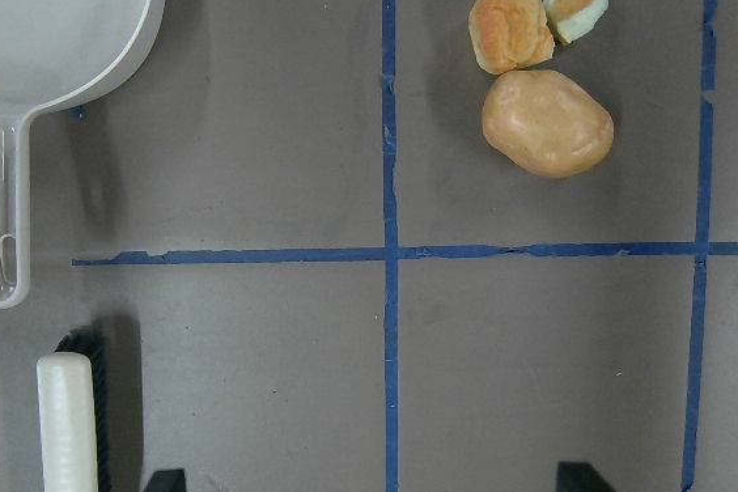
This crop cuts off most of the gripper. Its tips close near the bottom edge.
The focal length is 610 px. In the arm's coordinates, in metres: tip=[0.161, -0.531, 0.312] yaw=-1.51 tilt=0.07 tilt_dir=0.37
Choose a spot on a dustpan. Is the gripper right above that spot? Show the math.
Dustpan: at (18, 34)
Going straight down, the gripper lands at: (347, 316)
Gap right in the image ≈ -0.245 m
Gap up in the image ≈ 0.220 m
Image right, in the arm's axes = (cos(yaw), sin(yaw)) = (cos(-1.51), sin(-1.51)) = (0.061, -0.998)
Image up, in the arm's axes = (-sin(yaw), cos(yaw)) = (0.998, 0.061)
Move = gap right * image right + gap up * image up = -0.245 * (0.061, -0.998) + 0.220 * (0.998, 0.061) = (0.205, 0.258) m
Target = tip + move = (0.161, -0.531) + (0.205, 0.258) = (0.366, -0.273) m
Distance to move = sqrt(0.205^2 + 0.258^2) = 0.330 m
Lined up (within 0.02 m)? 0.330 >= 0.02, so no
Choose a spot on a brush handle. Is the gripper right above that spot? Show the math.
Brush handle: at (64, 372)
Going straight down, the gripper lands at: (347, 316)
Gap right in the image ≈ -0.202 m
Gap up in the image ≈ -0.029 m
Image right, in the arm's axes = (cos(yaw), sin(yaw)) = (cos(-1.51), sin(-1.51)) = (0.061, -0.998)
Image up, in the arm's axes = (-sin(yaw), cos(yaw)) = (0.998, 0.061)
Move = gap right * image right + gap up * image up = -0.202 * (0.061, -0.998) + (-0.029) * (0.998, 0.061) = (-0.041, 0.200) m
Target = tip + move = (0.161, -0.531) + (-0.041, 0.200) = (0.120, -0.331) m
Distance to move = sqrt((-0.041)^2 + 0.200^2) = 0.204 m
Lined up (within 0.02 m)? 0.204 >= 0.02, so no
